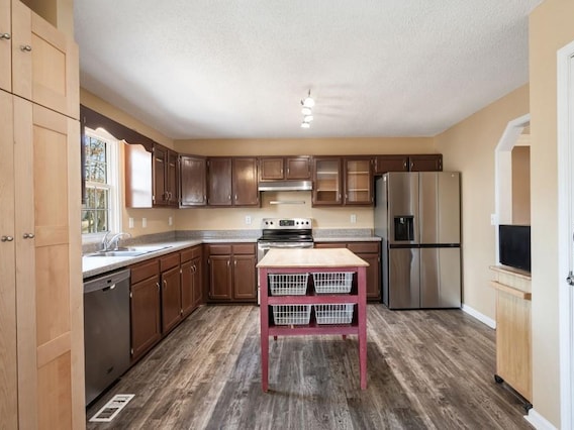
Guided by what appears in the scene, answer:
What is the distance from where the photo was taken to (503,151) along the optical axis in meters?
3.06

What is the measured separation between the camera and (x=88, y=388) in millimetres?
1986

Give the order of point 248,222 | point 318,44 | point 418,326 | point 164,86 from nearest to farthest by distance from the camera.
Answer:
point 318,44, point 164,86, point 418,326, point 248,222

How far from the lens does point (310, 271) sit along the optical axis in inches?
85.5

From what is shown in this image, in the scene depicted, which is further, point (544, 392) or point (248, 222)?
point (248, 222)

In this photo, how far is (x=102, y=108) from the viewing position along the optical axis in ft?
10.1

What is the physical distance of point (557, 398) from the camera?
1.59m

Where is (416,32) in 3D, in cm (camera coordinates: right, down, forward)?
(85, -119, 193)

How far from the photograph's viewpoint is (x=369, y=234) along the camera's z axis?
465 cm

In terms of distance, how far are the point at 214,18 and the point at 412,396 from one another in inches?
109

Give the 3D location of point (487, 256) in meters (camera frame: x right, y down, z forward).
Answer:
(2.26, 0.47, 3.31)

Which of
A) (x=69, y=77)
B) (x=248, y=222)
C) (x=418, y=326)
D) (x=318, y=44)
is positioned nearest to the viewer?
(x=69, y=77)

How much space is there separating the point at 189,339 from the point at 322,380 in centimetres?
151

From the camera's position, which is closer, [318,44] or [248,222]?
[318,44]

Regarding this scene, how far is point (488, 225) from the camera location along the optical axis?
10.7ft

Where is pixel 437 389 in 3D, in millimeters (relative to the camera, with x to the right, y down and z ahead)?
(1086, 1259, 2133)

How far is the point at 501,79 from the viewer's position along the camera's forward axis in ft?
8.57

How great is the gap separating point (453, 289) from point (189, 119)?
399 cm

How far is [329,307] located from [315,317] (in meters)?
0.14

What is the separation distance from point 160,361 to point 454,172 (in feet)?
13.1

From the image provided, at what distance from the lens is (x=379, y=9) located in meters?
1.71

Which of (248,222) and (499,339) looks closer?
(499,339)

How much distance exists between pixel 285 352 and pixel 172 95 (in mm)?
2685
